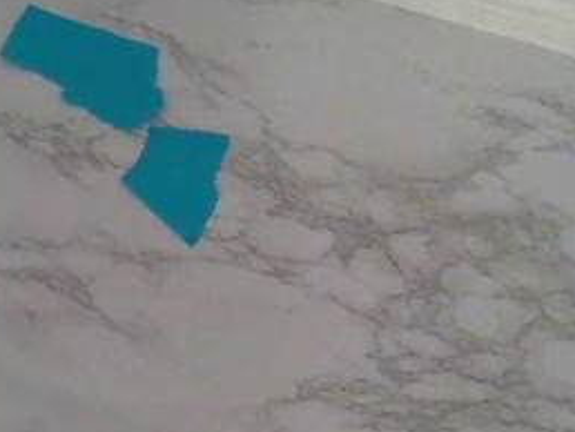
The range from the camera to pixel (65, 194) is 39.7cm.
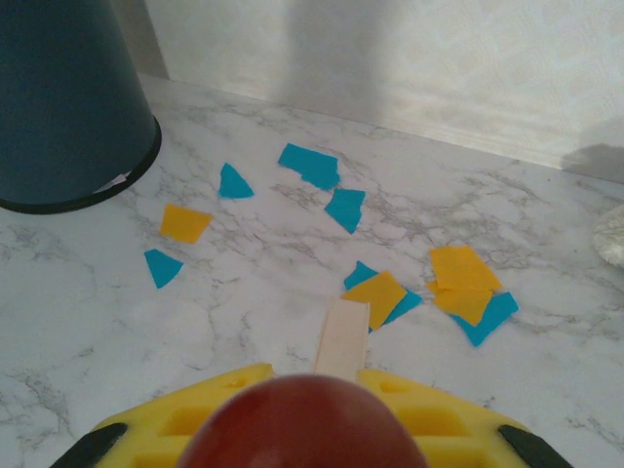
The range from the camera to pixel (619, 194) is 50.4cm.
